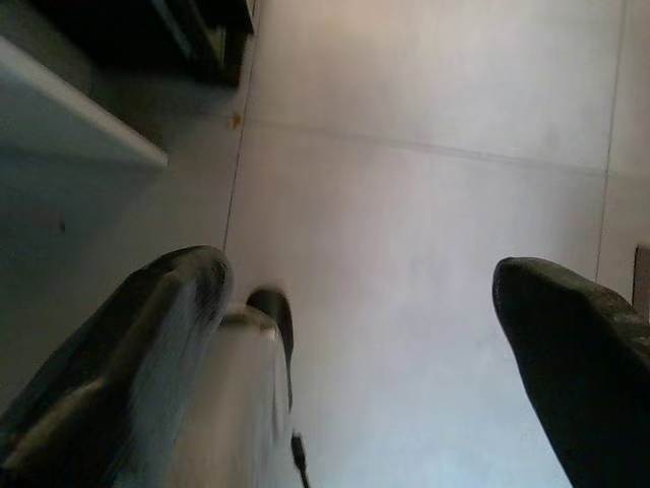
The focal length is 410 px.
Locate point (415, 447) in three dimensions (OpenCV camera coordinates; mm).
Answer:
(143, 324, 643)

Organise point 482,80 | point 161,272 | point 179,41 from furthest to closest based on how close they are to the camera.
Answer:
point 482,80 > point 179,41 > point 161,272

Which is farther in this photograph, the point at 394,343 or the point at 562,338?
the point at 394,343

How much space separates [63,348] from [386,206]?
59.7 cm

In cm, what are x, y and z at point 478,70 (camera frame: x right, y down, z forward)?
(24.9, -27.2, 66.3)

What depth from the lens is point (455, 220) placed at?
0.646m

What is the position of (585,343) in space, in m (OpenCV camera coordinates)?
(0.044, 0.017, 0.069)

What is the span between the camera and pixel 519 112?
663 mm

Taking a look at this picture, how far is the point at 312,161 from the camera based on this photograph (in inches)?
25.05

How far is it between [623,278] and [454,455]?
0.392 metres

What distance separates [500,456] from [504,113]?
0.545 metres

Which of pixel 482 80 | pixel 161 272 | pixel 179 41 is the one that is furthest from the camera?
pixel 482 80

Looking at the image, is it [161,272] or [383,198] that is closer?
[161,272]

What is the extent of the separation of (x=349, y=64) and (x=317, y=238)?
28.0 cm

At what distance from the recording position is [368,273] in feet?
2.089

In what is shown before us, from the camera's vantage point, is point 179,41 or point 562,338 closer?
point 562,338

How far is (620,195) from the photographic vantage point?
0.666 metres

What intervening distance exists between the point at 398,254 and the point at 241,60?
0.380 m

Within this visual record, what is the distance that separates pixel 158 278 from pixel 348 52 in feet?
2.163

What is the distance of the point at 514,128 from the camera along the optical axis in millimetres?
659

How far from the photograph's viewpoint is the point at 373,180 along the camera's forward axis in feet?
2.091

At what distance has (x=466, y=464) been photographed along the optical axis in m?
0.646

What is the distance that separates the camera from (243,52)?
62.8 cm
